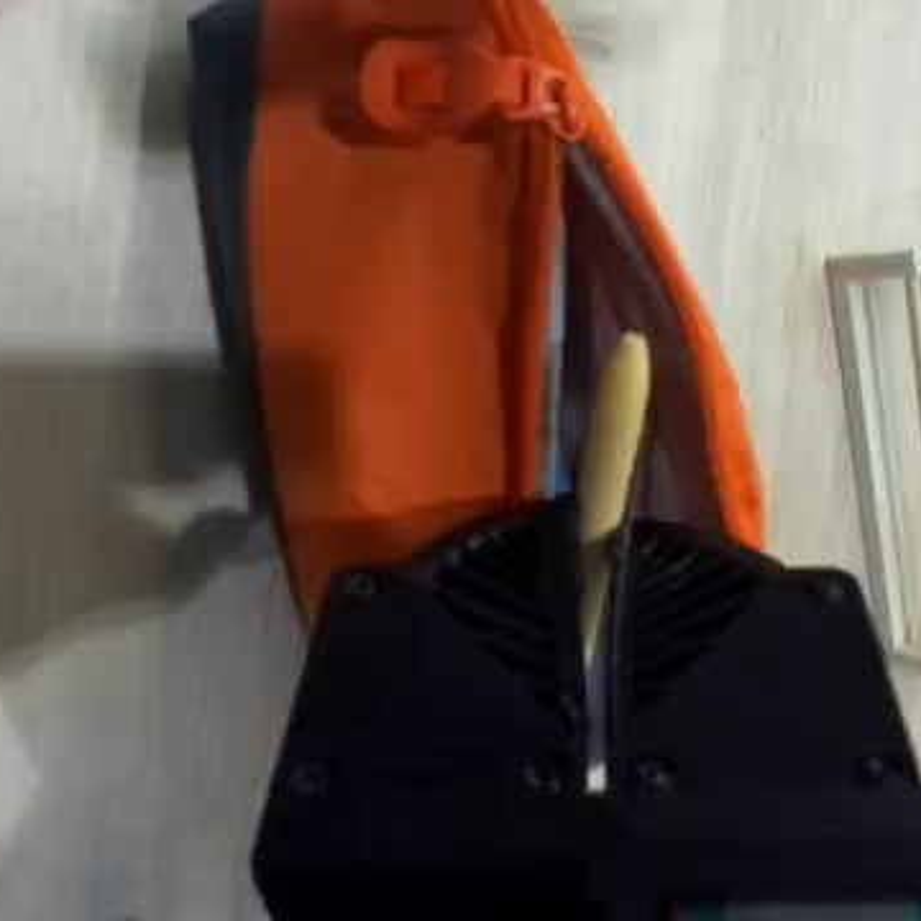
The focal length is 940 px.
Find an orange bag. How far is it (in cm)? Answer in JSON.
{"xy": [464, 257], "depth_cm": 20.6}
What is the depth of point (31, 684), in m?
0.23
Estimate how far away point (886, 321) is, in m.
0.38
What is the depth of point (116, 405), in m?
0.24
